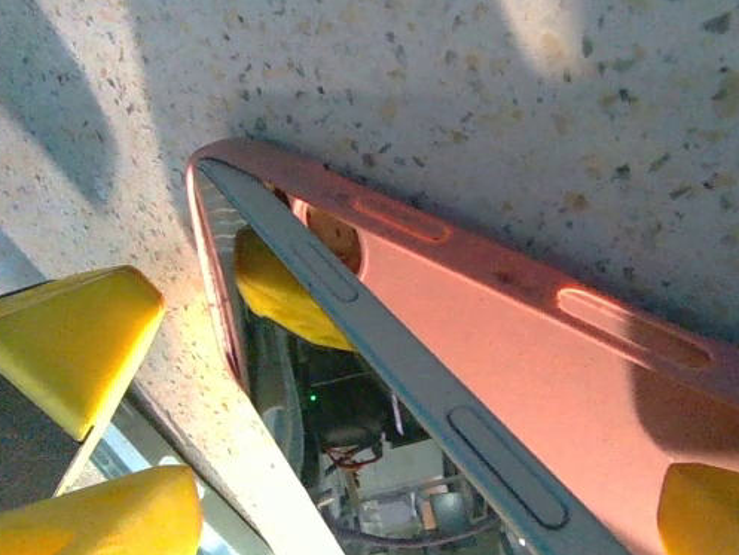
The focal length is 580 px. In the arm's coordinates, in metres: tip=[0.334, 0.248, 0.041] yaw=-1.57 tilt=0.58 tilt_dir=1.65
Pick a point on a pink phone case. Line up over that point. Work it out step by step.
Pink phone case: pixel (617, 395)
Going straight down, the gripper lands at: (498, 407)
Error right in the picture ≈ 0.021 m
Error up in the picture ≈ 0.013 m
Picture right, in the arm's axes = (cos(yaw), sin(yaw)) = (cos(-1.57), sin(-1.57)) = (0.001, -1.000)
Picture up, in the arm's axes = (-sin(yaw), cos(yaw)) = (1.000, 0.001)
Move = error right × picture right + error up × picture up = 0.021 × (0.001, -1.000) + 0.013 × (1.000, 0.001) = (0.013, -0.021) m
Target = tip + move = (0.334, 0.248) + (0.013, -0.021) = (0.347, 0.227) m
Length of the move = √(0.013² + (-0.021)²) = 0.025 m
Lined up already (within 0.02 m)? 0.025 ≥ 0.02, so no
